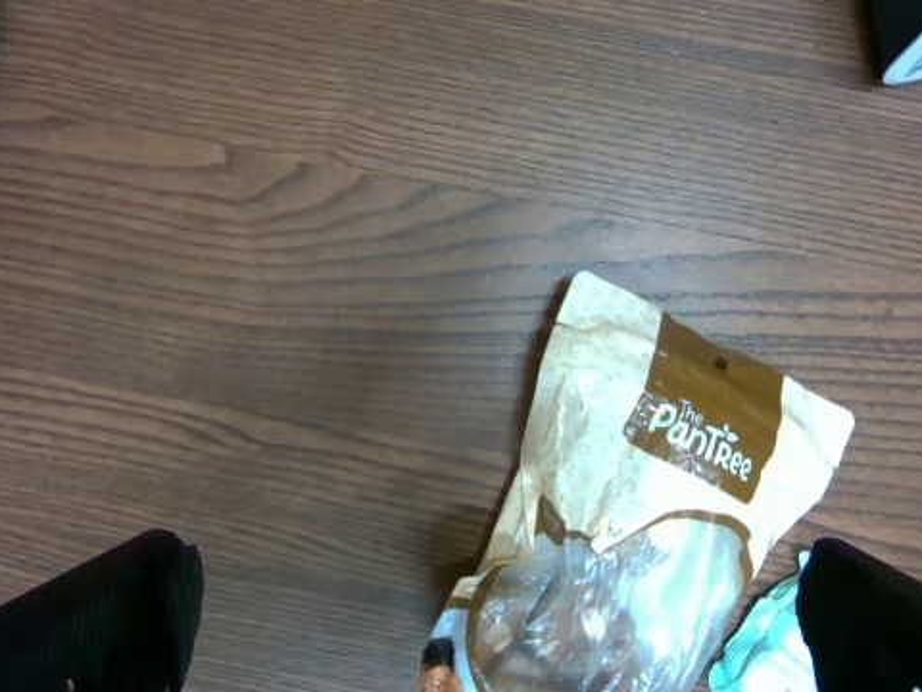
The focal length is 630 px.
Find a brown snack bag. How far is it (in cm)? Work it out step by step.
Pixel: (684, 448)
Edges: (514, 485), (749, 579)
Size in pixels = sqrt((749 - 514)**2 + (579 - 485)**2) = 253 px
Real size ~ 11.3 cm
Depth = focal length * real size / size in pixels = 630 * 11.3 / 253 = 28.1 cm
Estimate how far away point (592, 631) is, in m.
0.264
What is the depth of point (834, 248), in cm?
29.5
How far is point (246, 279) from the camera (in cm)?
29.5
